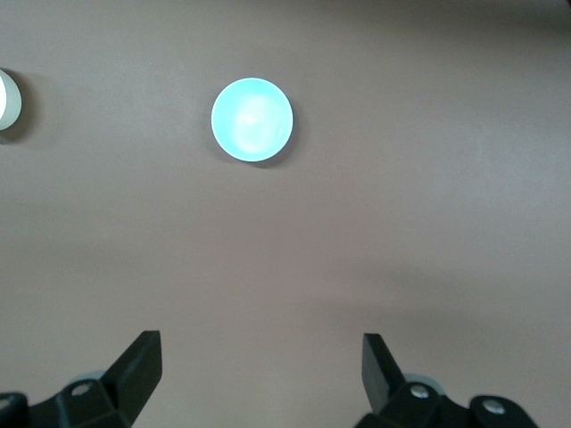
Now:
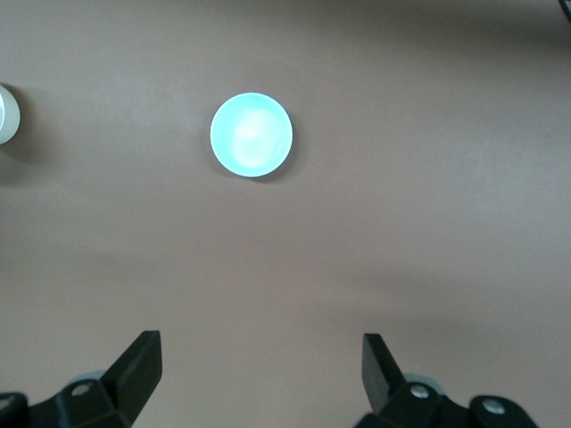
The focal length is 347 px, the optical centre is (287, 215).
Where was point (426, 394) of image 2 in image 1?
on the gripper
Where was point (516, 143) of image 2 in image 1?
[515, 128]
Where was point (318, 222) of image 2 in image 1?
[318, 207]
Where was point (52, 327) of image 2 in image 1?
[55, 312]
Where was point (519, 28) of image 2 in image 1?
[520, 12]
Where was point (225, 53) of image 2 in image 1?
[225, 38]
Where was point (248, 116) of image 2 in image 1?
[249, 101]
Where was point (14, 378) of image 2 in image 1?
[19, 361]
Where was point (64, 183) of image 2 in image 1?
[66, 168]
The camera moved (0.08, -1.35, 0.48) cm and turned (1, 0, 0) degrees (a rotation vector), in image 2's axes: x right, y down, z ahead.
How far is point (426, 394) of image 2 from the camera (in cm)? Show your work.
In image 1: it moves with the camera, so can't triangulate
Depth by eye ≈ 10.2 cm
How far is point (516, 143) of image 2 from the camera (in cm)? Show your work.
In image 1: (515, 128)
Lens distortion: small
With the camera's turn undone = (515, 128) rotated by (-1, 0, 0) degrees = (514, 134)
Disparity in y = 134 - 143 = -9 px, too small to triangulate
Depth by eye ≈ 53.1 cm
